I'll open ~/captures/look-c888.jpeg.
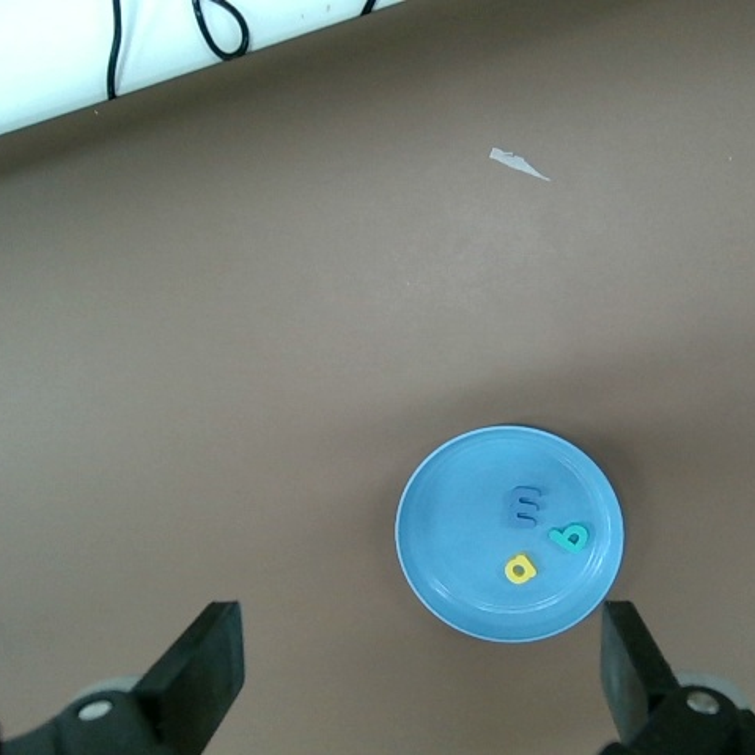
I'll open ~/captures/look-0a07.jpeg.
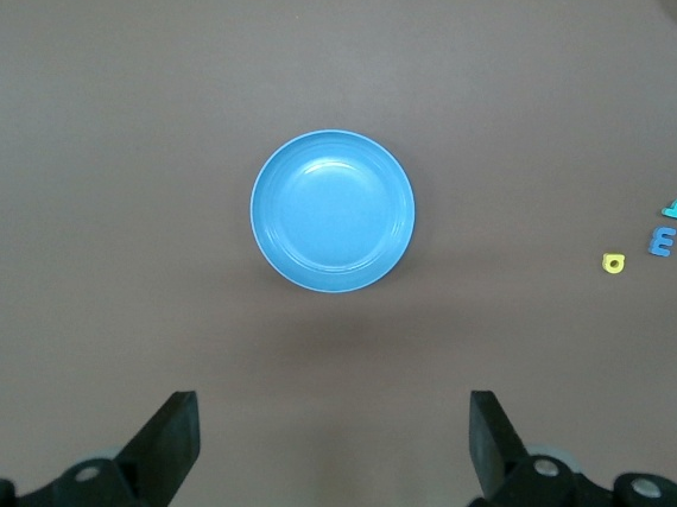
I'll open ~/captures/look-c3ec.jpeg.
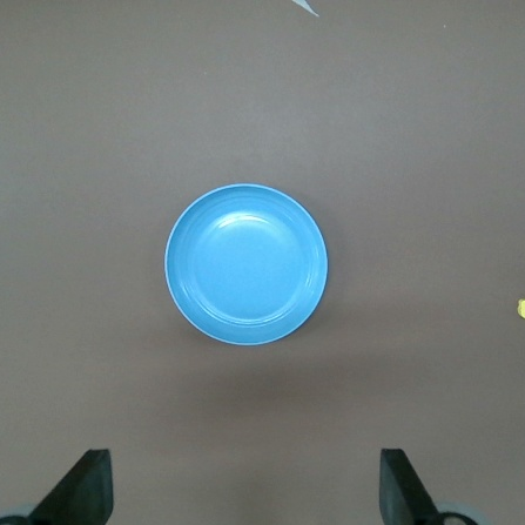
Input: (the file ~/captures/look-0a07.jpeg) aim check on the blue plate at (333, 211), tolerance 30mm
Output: no
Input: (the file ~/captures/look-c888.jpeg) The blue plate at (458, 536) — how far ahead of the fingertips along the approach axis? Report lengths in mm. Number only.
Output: 379
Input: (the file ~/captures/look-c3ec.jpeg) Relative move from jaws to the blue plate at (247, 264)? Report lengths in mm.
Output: 27 to the left, 54 up and 413 forward
